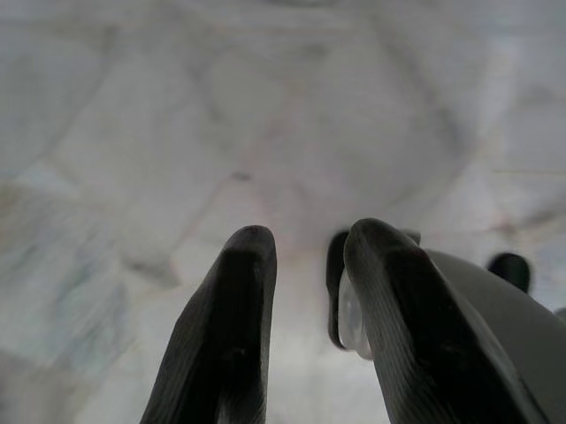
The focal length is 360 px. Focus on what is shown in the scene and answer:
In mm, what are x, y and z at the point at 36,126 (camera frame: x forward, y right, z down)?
(829, -575, -200)

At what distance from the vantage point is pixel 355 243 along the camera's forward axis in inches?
3.72

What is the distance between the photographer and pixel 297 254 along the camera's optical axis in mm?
639

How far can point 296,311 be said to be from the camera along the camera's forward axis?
64.1 cm

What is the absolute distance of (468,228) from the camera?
0.612 m

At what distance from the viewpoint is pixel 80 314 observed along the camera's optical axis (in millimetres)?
696

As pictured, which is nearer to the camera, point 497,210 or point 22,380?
point 497,210

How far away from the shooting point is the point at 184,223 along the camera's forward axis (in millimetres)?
668

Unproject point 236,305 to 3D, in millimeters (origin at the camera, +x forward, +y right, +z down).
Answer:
(62, -8, 16)

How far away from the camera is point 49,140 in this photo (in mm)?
818

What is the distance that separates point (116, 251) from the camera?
2.261 ft

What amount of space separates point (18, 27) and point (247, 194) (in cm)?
72.3

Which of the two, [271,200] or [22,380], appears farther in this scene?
[22,380]

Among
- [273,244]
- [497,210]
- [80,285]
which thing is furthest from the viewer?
[80,285]

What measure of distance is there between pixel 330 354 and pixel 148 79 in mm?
688

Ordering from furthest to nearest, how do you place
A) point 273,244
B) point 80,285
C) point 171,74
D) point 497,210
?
point 171,74, point 80,285, point 497,210, point 273,244

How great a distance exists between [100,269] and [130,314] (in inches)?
4.11

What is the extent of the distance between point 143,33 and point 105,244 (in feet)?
1.596

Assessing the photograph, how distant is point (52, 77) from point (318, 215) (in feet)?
2.333

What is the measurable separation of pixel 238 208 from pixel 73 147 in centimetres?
43.8

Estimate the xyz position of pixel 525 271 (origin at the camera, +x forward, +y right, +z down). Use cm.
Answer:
(59.6, 39.7, 9.7)

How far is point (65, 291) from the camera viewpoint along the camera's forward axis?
705mm

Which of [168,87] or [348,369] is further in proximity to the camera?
[168,87]
